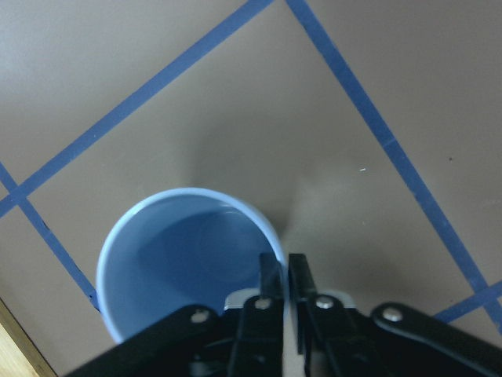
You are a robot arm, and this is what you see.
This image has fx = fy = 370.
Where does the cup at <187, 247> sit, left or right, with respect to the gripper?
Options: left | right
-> left
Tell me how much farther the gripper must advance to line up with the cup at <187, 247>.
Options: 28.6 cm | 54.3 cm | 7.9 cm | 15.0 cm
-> 7.9 cm
